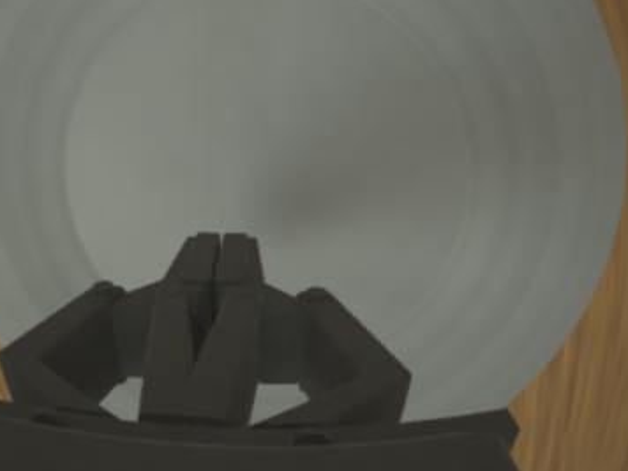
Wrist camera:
(1) Along the viewing direction, how far away is the plate seen at (288, 92)?
Solution: 0.132 m
(2) Let me know the depth of the point at (427, 177).
Solution: 0.142 m
(3) Which one is more in the foreground, the point at (119, 97) or the point at (274, 260)?
Solution: The point at (119, 97)
(4) If you measured straight from the point at (226, 134) to the plate seen at (288, 92) with a ruler, what would you get?
Solution: 0.024 m
(5) The point at (90, 168) — depth?
Solution: 0.140 m
(6) I need to know: is the point at (226, 134) over 0.3 m from the camera? Write 1 for yes and 0 for no.
Solution: 0
(7) Give me the range from the camera to the point at (129, 186).
Solution: 0.143 m
